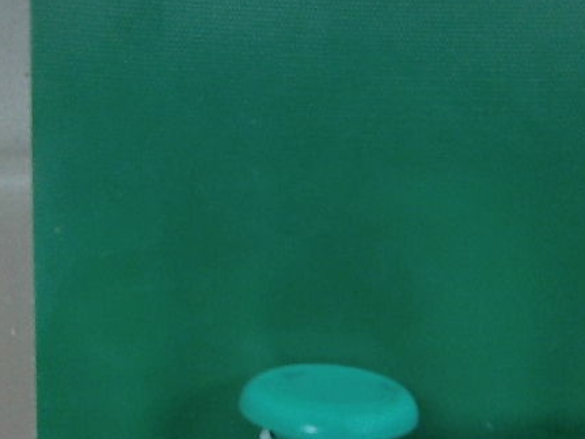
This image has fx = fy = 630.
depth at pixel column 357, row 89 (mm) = 143
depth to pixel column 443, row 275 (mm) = 146
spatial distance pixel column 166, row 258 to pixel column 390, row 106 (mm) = 62
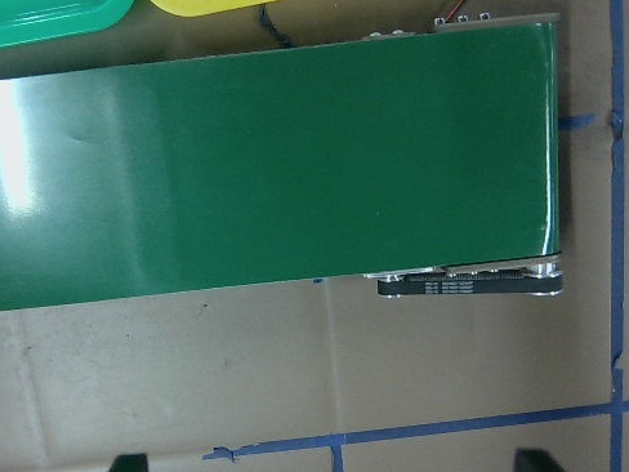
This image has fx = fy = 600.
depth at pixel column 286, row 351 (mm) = 481
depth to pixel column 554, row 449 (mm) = 514
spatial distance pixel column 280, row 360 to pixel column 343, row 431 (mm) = 83
